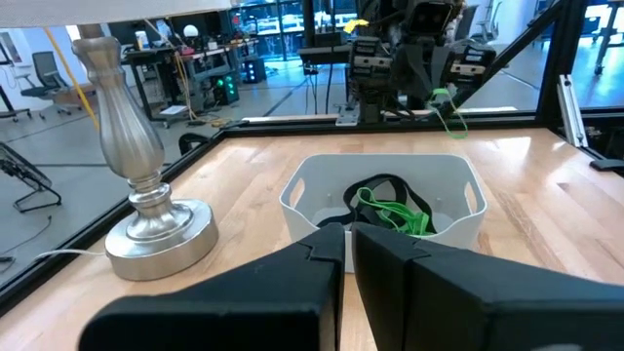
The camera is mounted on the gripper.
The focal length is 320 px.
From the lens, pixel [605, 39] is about 349.0 cm away.
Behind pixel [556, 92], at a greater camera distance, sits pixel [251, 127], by 19.1 cm.
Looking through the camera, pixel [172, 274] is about 36.0 cm away.
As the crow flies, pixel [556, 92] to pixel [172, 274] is 74.4 cm.
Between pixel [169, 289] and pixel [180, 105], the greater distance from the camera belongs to pixel [180, 105].
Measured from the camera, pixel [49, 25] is 19.0 cm away.
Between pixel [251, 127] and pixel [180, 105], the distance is 359.6 cm.
